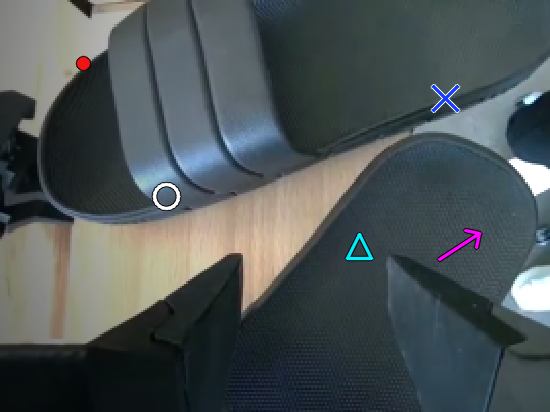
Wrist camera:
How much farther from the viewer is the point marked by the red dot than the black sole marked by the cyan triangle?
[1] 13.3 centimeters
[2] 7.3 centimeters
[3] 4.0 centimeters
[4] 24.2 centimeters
[4] 24.2 centimeters
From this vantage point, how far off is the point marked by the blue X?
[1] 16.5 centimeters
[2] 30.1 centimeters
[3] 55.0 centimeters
[1] 16.5 centimeters
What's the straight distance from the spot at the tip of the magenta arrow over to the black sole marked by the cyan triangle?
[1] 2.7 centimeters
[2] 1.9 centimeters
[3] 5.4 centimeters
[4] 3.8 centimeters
[3] 5.4 centimeters
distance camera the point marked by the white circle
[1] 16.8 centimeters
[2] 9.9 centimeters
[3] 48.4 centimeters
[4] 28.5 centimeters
[1] 16.8 centimeters
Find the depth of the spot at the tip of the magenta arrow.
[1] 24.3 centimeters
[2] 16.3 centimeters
[2] 16.3 centimeters
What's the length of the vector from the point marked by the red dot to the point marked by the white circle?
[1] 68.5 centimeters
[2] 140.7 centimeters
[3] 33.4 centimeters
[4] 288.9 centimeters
[3] 33.4 centimeters
